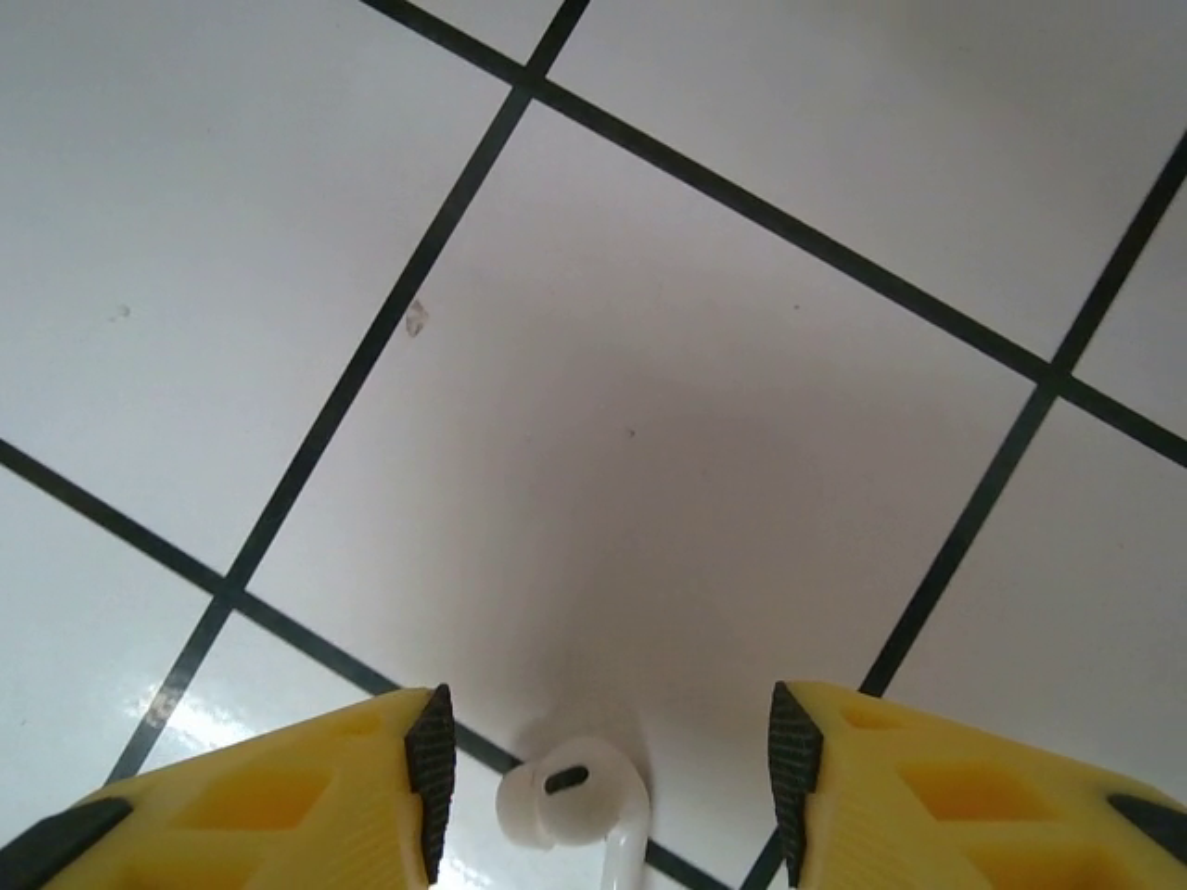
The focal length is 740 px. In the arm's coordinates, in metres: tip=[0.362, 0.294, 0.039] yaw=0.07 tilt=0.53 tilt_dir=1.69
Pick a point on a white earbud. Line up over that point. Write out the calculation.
White earbud: pixel (572, 801)
Spot straight below the gripper: (612, 673)
Offset right in the picture ≈ -0.007 m
Offset up in the picture ≈ -0.021 m
Picture right, in the arm's axes = (cos(yaw), sin(yaw)) = (cos(0.07), sin(0.07)) = (0.998, 0.070)
Picture up, in the arm's axes = (-sin(yaw), cos(yaw)) = (-0.070, 0.998)
Move = offset right × picture right + offset up × picture up = -0.007 × (0.998, 0.070) + (-0.021) × (-0.070, 0.998) = (-0.006, -0.021) m
Goal = tip + move = (0.362, 0.294) + (-0.006, -0.021) = (0.356, 0.273) m
Distance to move = √((-0.006)² + (-0.021)²) = 0.022 m
Lined up before the move (within 0.02 m)? 0.022 ≥ 0.02, so no
